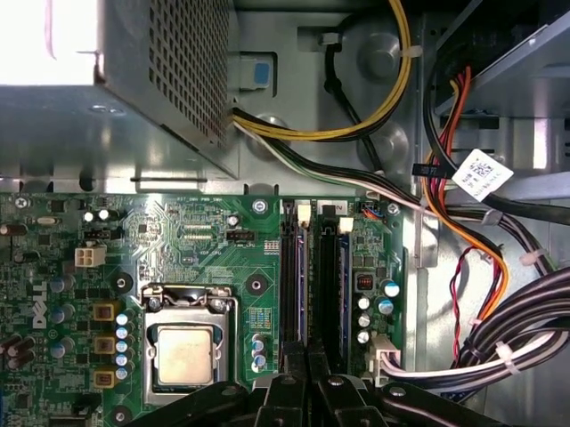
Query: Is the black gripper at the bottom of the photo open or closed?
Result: The gripper looks closed, with its fingers together.
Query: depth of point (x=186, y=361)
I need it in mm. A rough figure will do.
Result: 188 mm.
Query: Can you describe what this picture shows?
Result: It shows the inside of an open desktop computer, with a green motherboard, a processor, memory modules, a metal power supply and bundles of cables, and a black gripper reaching in from the bottom.
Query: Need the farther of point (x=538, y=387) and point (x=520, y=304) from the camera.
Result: Point (x=538, y=387).
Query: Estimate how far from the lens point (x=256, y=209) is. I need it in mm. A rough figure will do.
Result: 194 mm.
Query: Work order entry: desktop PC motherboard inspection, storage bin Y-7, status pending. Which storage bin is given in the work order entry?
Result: The storage bin is Y-7.
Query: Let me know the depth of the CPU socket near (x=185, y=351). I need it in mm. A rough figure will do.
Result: 188 mm.
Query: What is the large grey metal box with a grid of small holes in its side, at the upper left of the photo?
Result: It is a computer power supply.
